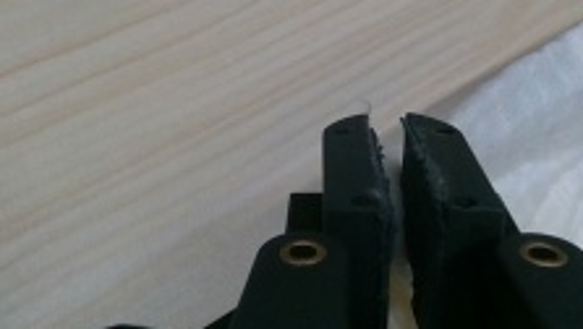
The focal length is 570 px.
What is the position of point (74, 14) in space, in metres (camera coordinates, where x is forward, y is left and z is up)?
(0.196, 0.073, 0.051)

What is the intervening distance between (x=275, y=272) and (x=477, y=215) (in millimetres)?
28

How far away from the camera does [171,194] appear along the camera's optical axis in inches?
6.45

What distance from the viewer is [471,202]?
0.078 meters

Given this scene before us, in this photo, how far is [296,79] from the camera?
0.598 ft

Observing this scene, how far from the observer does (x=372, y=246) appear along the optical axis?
80 mm

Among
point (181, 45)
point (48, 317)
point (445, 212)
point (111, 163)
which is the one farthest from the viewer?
point (181, 45)

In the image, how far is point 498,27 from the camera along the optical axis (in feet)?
0.631

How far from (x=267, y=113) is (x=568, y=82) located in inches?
3.81

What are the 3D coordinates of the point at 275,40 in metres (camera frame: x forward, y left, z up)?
(0.190, 0.005, 0.042)

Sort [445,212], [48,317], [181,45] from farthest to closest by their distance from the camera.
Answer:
[181,45]
[48,317]
[445,212]

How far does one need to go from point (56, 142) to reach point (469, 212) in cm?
13.5

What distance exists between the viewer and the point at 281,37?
0.191 meters

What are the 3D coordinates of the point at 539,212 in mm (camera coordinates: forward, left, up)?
(157, -71, -14)

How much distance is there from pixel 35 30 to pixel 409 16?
0.126 metres

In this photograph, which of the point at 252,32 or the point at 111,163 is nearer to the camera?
the point at 111,163

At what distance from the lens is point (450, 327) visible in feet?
0.267

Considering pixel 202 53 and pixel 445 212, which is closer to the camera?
pixel 445 212

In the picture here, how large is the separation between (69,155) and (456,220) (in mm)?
128

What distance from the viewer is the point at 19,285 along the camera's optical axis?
6.01 inches

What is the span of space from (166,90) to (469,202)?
0.124 metres

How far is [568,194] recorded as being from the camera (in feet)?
0.525

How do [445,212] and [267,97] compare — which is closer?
[445,212]
